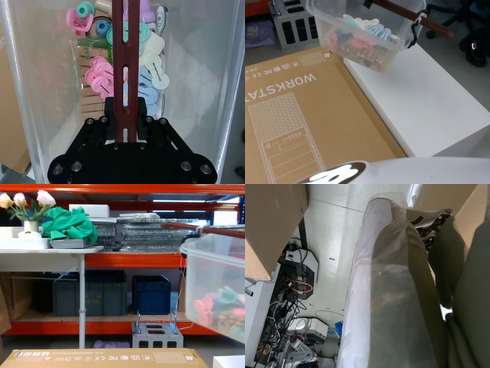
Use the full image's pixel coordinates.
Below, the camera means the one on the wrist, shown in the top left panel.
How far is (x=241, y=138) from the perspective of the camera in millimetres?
1424

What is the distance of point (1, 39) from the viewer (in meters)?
0.425

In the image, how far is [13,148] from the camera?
0.481 meters

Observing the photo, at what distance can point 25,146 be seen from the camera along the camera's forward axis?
488 millimetres

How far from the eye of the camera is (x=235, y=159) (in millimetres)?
1492

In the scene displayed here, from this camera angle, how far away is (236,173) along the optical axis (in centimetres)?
154.4

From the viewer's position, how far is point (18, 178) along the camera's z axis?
3.230ft
